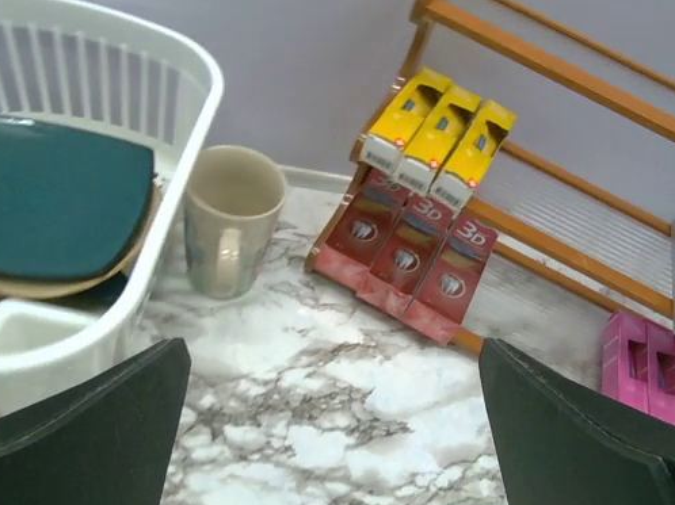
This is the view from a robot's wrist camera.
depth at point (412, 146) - 49.1 centimeters
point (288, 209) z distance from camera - 67.5 centimeters
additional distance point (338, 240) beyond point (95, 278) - 11.9 centimeters
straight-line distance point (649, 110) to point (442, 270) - 24.8 centimeters
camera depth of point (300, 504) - 44.9 centimeters
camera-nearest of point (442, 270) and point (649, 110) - Point (649, 110)
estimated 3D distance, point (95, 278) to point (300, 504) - 26.2 centimeters
